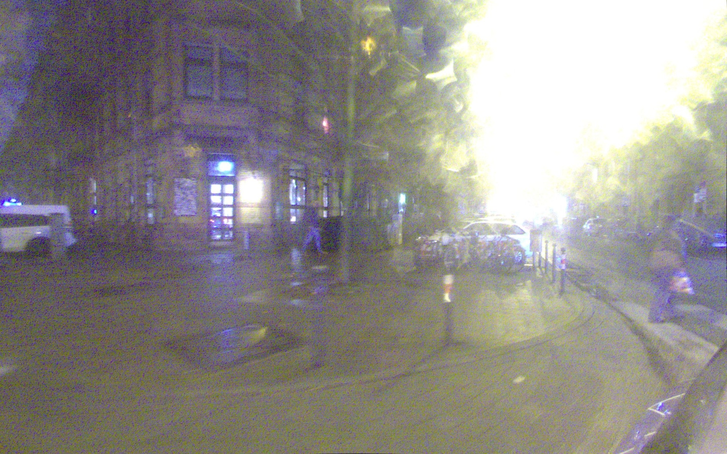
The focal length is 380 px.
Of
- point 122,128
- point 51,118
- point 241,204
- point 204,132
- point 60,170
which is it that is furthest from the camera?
point 51,118

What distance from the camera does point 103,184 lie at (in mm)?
21615

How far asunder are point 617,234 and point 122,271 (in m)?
28.5

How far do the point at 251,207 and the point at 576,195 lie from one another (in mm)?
53104

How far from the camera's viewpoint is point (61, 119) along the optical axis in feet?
99.0

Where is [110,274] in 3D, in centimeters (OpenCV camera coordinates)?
(-593, 119, 898)

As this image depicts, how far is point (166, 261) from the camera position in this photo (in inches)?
439

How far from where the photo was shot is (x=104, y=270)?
9.44 metres

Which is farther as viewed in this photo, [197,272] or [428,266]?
[428,266]

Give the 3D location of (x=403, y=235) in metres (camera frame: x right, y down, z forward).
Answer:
(2.30, 0.61, 19.27)

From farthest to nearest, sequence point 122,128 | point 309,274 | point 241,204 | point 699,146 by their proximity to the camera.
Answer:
1. point 699,146
2. point 122,128
3. point 241,204
4. point 309,274

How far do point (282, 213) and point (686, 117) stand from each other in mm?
26814

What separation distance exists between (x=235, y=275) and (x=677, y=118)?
3099 cm

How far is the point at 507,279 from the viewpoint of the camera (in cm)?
898

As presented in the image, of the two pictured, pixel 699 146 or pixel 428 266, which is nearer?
pixel 428 266

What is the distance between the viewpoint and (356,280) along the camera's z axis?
27.3ft

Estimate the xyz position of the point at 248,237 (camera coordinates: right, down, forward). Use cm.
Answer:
(-429, 57, 1468)

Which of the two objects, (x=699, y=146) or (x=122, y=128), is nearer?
(x=122, y=128)

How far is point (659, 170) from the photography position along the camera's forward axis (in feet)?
93.2

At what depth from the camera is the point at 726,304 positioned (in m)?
6.72

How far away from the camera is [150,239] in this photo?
1536cm

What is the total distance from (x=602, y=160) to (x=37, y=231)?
166ft

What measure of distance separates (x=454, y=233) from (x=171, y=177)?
10.7 meters
